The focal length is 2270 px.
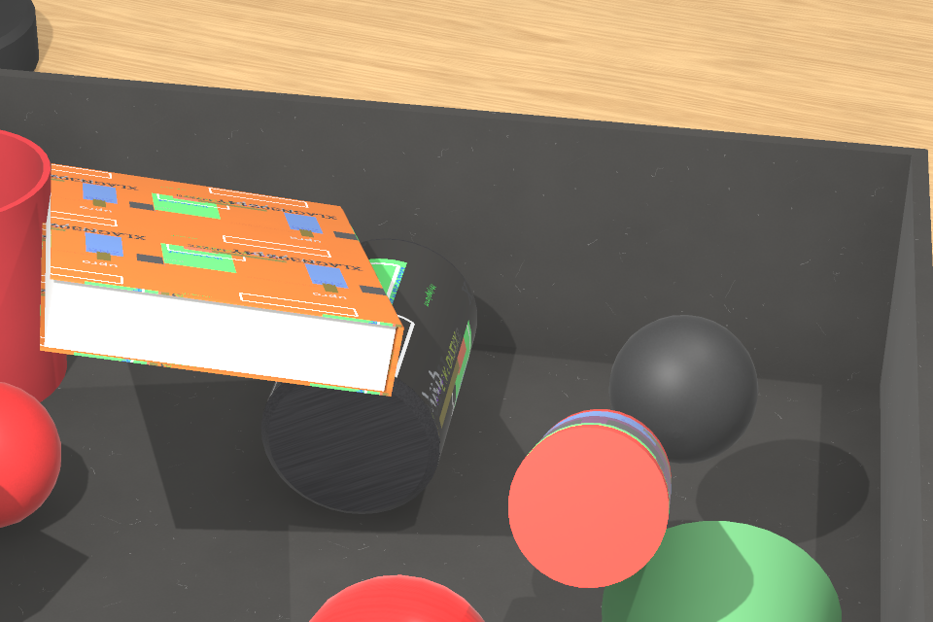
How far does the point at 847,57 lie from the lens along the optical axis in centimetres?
134.1

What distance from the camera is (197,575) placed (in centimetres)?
90.4

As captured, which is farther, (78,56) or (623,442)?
(78,56)

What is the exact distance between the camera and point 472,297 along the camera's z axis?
39.21 inches

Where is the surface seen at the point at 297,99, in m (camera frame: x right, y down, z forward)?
(-0.075, -0.094, 1.007)

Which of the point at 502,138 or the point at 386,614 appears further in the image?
the point at 502,138

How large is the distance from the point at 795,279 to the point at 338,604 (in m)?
0.321

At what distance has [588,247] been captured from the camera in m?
1.021

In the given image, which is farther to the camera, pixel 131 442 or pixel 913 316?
pixel 131 442

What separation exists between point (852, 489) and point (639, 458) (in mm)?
265

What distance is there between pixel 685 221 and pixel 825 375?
101mm

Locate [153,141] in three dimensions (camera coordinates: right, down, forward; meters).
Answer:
(-0.142, -0.077, 1.027)

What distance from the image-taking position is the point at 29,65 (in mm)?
1287

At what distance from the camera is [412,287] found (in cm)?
95.9

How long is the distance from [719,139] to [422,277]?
0.143 metres

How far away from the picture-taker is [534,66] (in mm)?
1322

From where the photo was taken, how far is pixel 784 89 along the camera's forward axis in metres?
1.302
